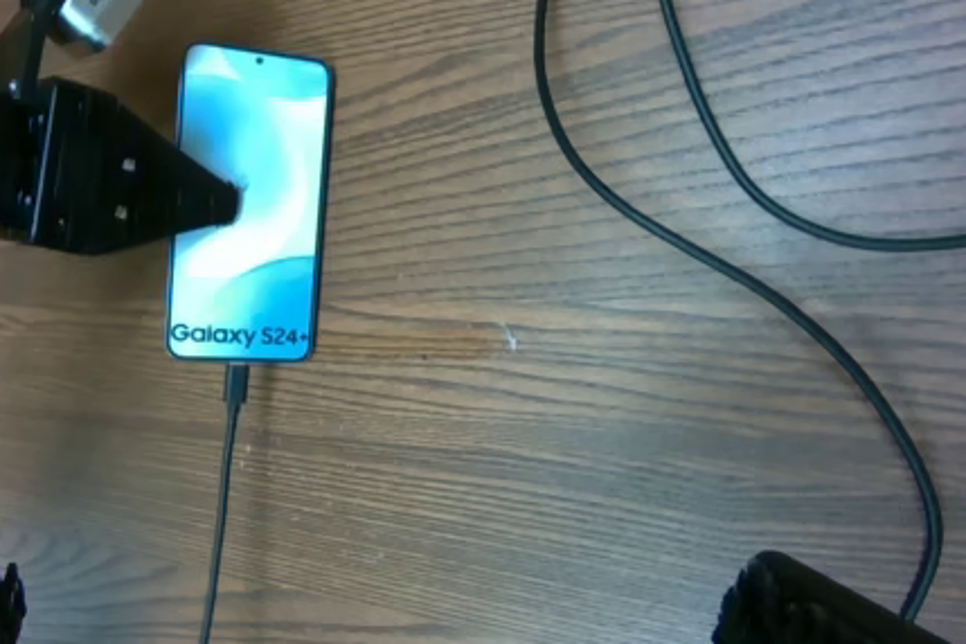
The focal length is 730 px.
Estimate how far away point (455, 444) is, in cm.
36.1
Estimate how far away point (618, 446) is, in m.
0.325
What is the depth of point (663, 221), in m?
0.312
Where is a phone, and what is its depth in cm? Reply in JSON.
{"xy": [255, 95], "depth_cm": 37.6}
